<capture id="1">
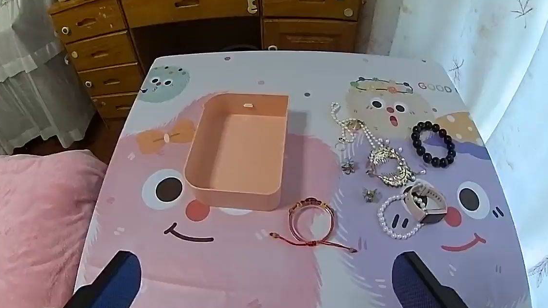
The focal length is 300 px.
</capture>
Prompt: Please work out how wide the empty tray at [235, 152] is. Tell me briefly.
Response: About 13.7 cm, judging by the image.

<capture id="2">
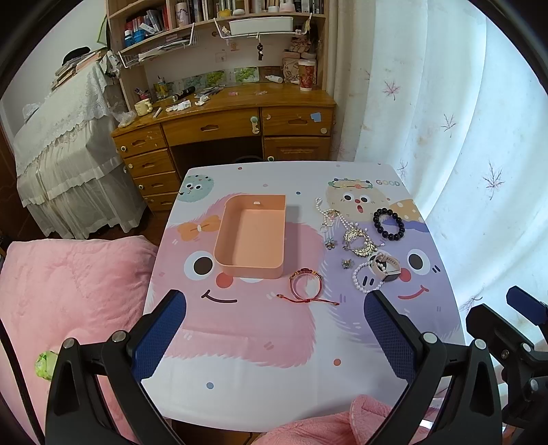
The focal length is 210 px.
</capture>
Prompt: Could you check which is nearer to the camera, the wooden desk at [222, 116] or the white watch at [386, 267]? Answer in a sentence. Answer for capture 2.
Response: The closer one is the white watch.

